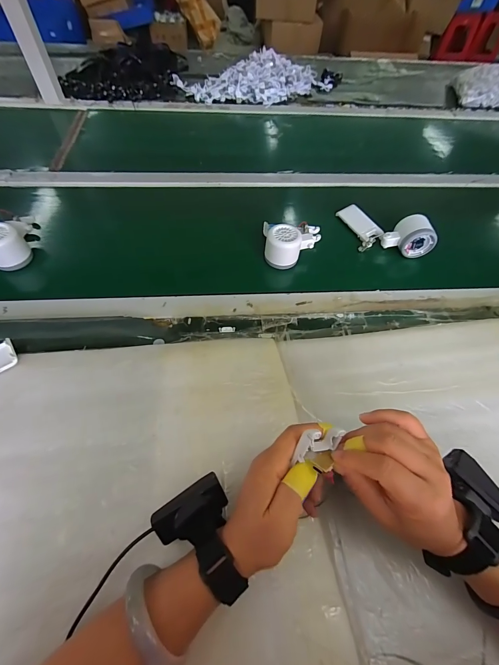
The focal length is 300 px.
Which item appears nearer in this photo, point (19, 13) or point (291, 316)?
point (291, 316)

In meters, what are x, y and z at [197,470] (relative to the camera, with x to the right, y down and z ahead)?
(-0.057, 0.153, 0.332)

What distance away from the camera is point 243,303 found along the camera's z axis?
0.47 metres

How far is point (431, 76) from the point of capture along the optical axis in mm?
1009

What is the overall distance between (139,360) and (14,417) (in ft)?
0.50

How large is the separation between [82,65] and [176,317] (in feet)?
3.18

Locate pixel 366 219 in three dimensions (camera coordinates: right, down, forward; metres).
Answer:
(0.222, -0.216, 0.572)

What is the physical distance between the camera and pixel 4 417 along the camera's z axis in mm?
356

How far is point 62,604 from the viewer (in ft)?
0.88

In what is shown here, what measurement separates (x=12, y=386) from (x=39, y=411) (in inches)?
1.96

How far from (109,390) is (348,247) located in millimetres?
465

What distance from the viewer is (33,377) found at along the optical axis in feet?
1.25

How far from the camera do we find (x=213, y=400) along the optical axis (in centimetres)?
37.3

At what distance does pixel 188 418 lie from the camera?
14.13 inches

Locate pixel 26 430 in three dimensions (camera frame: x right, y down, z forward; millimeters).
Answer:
(-259, 114, 349)

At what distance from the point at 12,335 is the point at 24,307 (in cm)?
5.3

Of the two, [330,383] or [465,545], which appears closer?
[465,545]

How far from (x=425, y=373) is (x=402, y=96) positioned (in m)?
0.95

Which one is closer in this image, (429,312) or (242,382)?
(242,382)

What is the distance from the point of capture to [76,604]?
0.875 feet

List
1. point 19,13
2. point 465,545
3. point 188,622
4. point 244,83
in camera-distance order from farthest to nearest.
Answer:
point 244,83
point 19,13
point 465,545
point 188,622

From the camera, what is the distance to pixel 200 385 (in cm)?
38.3

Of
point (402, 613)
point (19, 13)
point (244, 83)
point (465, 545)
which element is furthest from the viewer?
point (244, 83)
